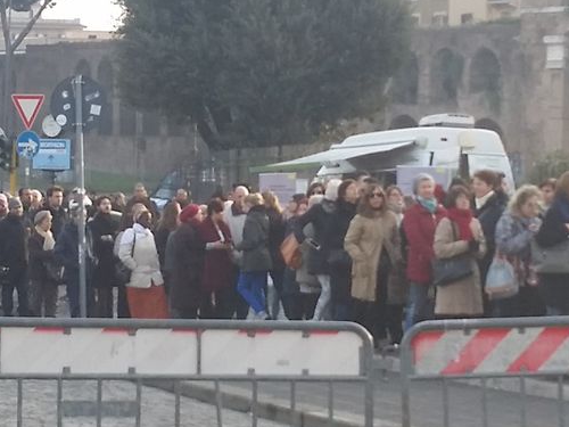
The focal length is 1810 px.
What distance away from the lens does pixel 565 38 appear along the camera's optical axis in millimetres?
62539

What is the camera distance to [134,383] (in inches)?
288

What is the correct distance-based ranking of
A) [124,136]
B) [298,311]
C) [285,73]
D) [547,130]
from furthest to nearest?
[124,136] → [547,130] → [285,73] → [298,311]

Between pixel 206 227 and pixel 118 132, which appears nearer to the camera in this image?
pixel 206 227

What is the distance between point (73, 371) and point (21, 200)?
14.2 m

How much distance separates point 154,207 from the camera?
2202 centimetres

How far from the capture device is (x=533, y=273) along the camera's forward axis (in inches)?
526

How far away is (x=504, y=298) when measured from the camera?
13487 mm

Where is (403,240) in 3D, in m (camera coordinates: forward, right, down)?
(14.72, 0.96, 0.22)

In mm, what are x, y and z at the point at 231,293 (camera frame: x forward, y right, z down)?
(17321, -506, 761)

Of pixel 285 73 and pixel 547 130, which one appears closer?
pixel 285 73

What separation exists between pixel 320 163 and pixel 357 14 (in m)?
15.2

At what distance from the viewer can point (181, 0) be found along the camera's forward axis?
45687 millimetres

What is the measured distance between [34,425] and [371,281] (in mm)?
7478

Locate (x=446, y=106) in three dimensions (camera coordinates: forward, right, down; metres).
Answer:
(69.97, 6.24, -4.12)

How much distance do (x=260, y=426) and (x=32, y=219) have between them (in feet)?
42.9

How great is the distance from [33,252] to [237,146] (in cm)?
2725

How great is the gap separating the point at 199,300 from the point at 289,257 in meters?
1.33

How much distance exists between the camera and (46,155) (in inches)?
1341

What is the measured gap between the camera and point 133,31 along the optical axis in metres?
46.1

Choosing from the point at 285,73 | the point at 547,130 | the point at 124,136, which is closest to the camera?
the point at 285,73

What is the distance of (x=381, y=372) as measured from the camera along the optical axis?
7.39 m

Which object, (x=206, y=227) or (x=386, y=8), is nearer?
(x=206, y=227)
